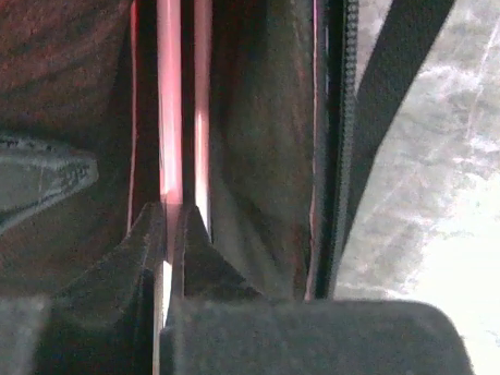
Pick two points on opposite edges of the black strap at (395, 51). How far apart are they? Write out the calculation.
Real span ≈ 2.2 cm
Endpoints: (376, 44), (423, 61)
Apparent span = √((423 - 376)² + (61 - 44)²) = 50 px
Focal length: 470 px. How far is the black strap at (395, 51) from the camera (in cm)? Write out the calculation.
Depth = focal length × real span / apparent span = 470 × 2.2 / 50 = 20.7 cm
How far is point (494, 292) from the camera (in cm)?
20.9
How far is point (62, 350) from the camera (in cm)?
3.8
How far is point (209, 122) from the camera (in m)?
0.147
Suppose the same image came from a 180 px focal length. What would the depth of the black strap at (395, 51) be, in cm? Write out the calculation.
Depth = focal length × real span / apparent span = 180 × 2.2 / 50 = 7.9 cm
